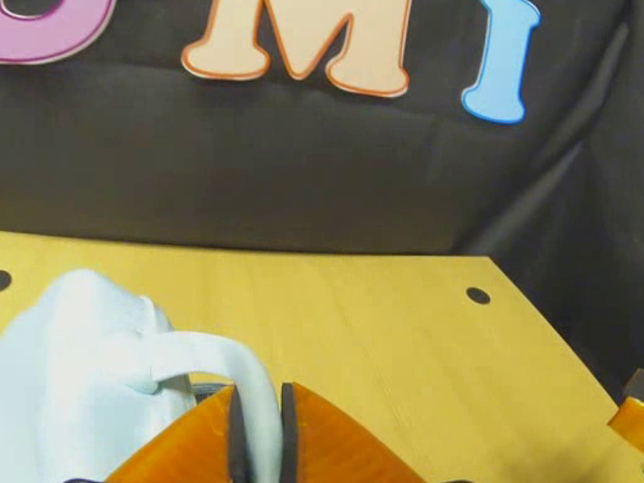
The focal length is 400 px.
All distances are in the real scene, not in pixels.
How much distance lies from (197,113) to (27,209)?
1.070ft

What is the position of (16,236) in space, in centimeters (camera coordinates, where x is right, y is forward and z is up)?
(-50.6, 52.1, 0.4)

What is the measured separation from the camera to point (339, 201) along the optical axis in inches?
26.36

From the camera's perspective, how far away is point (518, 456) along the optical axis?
1.386 feet

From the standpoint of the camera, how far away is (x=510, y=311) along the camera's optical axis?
28.59 inches

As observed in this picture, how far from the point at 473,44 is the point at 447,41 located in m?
0.056

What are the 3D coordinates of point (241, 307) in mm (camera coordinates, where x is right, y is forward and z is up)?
(-115, 557, -109)

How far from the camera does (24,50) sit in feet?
1.115

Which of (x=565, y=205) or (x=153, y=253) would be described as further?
(x=565, y=205)

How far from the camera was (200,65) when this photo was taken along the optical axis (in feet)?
1.468

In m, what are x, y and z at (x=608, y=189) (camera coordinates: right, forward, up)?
(0.708, 0.780, 0.131)

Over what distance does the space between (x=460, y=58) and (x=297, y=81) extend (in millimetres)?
285

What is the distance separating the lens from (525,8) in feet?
1.749

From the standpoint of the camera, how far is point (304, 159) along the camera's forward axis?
0.593 metres

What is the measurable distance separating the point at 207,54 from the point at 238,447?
49.8 cm

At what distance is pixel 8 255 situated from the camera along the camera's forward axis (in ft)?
1.581

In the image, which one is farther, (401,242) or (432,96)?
(401,242)

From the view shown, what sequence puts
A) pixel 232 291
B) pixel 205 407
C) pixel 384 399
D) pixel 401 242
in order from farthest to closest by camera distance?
1. pixel 401 242
2. pixel 232 291
3. pixel 384 399
4. pixel 205 407

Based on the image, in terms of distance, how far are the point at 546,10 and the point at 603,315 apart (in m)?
0.862

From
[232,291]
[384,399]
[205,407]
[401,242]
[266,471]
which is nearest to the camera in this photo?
[266,471]

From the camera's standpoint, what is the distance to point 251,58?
0.464m

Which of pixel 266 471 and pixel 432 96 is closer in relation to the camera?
pixel 266 471

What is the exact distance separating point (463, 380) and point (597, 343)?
2.279ft
